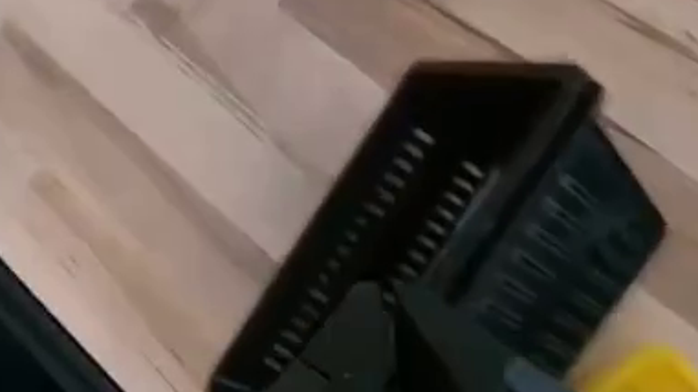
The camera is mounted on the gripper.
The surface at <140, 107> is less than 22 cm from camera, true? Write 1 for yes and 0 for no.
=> 0
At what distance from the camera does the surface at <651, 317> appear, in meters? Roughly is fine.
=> Approx. 0.23 m
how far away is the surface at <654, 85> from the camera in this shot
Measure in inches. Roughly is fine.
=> Approx. 9 in
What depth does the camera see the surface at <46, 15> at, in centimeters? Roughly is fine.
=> Approx. 31 cm
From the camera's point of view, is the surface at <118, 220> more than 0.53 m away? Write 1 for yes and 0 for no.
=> 0
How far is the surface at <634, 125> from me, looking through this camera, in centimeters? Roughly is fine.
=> Approx. 23 cm
